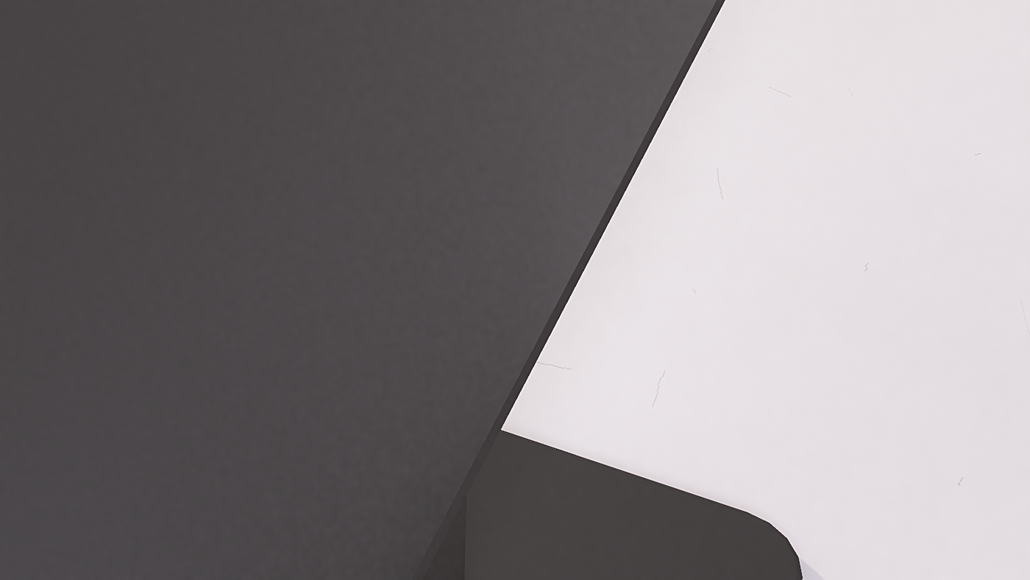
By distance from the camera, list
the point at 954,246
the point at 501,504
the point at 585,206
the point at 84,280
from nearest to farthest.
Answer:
the point at 84,280, the point at 585,206, the point at 501,504, the point at 954,246

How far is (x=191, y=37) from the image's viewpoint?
0.41 metres

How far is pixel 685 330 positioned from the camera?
35.14 inches

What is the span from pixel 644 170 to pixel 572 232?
9.03 inches

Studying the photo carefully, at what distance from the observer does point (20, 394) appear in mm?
390

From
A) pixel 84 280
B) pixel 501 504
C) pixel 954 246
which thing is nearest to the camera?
pixel 84 280

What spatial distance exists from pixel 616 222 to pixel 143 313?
0.51 m

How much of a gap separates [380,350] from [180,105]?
16.3cm

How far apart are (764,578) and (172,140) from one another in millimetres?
433

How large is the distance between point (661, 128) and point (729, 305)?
0.09 m

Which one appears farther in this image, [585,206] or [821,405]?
[821,405]

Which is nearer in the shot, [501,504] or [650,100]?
[650,100]

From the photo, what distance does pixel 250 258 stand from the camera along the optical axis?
470 mm

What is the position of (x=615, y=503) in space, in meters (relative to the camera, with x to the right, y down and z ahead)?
(0.032, 0.069, 0.830)

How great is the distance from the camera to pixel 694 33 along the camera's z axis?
796mm

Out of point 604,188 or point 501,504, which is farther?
point 501,504

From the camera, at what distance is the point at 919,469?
855 millimetres

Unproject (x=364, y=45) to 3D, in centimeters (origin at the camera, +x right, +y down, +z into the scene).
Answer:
(-2.9, -4.7, 49.5)

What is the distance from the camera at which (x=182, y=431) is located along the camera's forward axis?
1.521 ft

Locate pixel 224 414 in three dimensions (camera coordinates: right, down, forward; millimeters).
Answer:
(-54, 23, 483)

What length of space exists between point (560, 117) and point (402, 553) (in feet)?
0.39

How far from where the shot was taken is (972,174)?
947mm

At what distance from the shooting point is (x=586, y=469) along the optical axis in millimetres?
838
